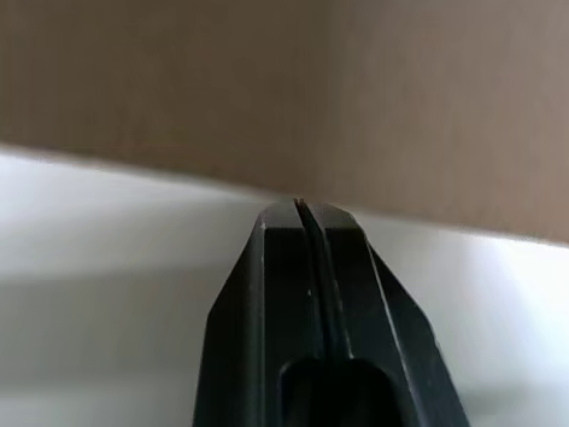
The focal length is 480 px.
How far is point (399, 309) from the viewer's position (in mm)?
66

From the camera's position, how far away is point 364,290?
0.216 ft

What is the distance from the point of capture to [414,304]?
67mm

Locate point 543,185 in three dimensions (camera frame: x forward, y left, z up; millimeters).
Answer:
(66, -35, 4)

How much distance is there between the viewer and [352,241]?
71mm

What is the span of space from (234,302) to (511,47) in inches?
2.02

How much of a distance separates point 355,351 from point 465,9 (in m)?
0.05

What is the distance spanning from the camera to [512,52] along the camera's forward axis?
0.06 meters

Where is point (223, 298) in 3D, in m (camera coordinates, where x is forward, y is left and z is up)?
(0.068, 0.009, -0.012)

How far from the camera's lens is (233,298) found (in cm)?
6.6

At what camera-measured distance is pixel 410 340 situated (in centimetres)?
6.3

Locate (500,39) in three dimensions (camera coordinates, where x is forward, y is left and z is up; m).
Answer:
(0.064, -0.029, 0.024)

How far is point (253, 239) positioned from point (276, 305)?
0.01 meters

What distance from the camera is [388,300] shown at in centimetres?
6.6

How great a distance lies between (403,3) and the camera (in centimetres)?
6.2
